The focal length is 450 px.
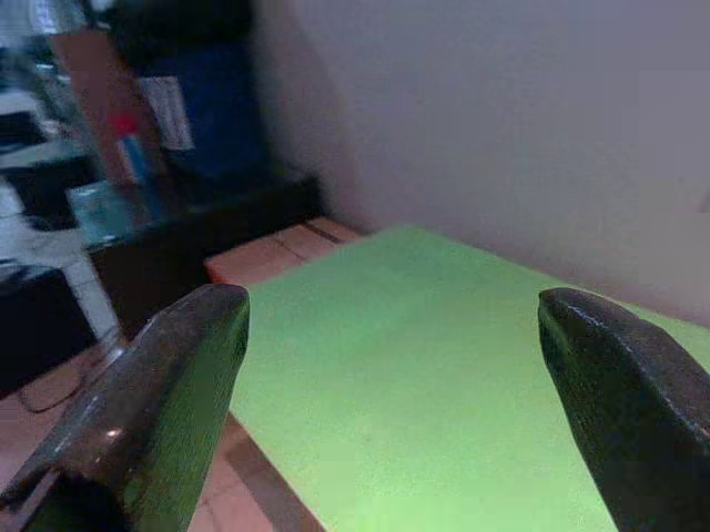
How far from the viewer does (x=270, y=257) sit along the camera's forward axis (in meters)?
0.93

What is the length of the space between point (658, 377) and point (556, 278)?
2.133 ft

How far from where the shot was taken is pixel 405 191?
0.86m

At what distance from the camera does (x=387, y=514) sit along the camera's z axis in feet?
1.17

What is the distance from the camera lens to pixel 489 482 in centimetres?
37.2

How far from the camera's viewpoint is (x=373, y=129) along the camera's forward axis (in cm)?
86.2

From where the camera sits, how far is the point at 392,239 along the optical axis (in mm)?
769

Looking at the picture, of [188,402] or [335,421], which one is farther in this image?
[335,421]

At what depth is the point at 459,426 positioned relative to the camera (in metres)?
0.42

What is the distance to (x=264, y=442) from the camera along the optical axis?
0.42 meters

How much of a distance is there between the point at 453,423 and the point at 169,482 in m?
0.40

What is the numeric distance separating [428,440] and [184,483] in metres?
0.37

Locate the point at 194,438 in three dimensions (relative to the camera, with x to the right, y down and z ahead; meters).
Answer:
(-0.027, 0.028, 0.074)

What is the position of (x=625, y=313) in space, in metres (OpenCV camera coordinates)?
(0.049, 0.008, 0.083)

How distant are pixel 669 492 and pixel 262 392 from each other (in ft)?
1.48

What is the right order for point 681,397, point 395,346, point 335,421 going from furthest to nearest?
point 395,346 → point 335,421 → point 681,397

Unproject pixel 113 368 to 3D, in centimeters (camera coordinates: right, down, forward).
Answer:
(-3.7, 1.5, 6.7)

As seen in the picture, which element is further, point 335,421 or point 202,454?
point 335,421

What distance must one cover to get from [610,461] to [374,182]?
2.842ft

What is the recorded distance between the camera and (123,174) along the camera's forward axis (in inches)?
45.37

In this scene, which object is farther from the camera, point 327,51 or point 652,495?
point 327,51

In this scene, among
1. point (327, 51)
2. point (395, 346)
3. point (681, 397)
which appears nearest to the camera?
point (681, 397)

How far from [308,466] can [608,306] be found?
1.199 ft
